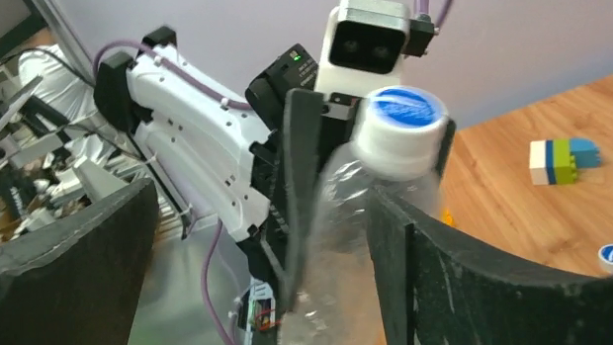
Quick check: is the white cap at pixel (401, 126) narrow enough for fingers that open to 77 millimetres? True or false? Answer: true
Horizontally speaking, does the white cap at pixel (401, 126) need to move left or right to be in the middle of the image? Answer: left
